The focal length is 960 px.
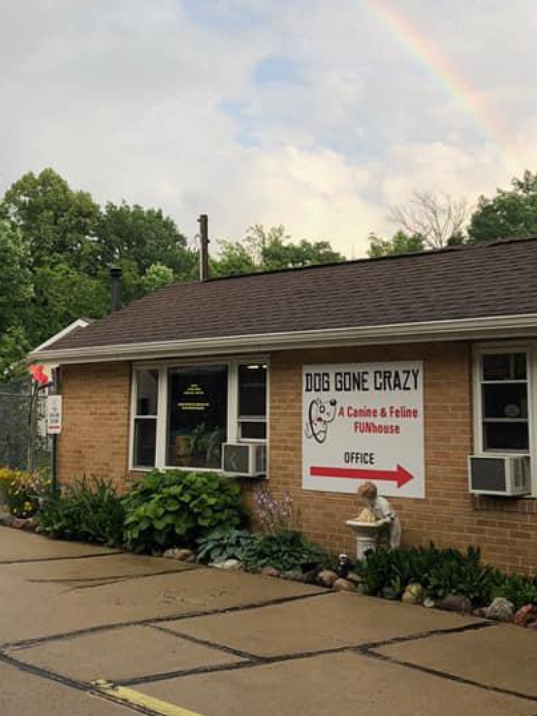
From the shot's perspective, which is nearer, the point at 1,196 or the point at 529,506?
the point at 529,506

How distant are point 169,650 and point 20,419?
10.0 meters

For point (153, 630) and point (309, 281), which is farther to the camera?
point (309, 281)

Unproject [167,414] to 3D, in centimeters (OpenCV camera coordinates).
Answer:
(-135, 74, 1287)

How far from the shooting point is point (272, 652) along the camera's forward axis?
6997mm

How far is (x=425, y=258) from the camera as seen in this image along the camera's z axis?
12.3 m

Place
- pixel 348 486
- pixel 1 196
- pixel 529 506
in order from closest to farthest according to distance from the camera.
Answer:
pixel 529 506
pixel 348 486
pixel 1 196

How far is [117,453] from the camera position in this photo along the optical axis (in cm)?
1338

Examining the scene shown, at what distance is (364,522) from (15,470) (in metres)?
7.67

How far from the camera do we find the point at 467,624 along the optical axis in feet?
26.7

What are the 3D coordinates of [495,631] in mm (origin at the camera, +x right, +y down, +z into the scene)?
(1801, 2165, 7935)

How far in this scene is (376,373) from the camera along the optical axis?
10.3 meters

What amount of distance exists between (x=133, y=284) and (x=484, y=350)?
52040 mm

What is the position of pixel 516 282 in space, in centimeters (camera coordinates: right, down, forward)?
(253, -77, 984)

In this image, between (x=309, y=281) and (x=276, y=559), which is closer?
(x=276, y=559)

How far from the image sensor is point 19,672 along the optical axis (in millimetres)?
6192

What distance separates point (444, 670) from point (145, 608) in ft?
9.07

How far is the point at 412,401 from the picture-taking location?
9.97 m

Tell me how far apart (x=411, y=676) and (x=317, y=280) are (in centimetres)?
735

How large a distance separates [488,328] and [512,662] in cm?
317

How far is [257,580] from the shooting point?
9963mm

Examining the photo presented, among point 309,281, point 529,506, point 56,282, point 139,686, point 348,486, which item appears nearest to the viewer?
point 139,686

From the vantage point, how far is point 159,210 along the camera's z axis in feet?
225
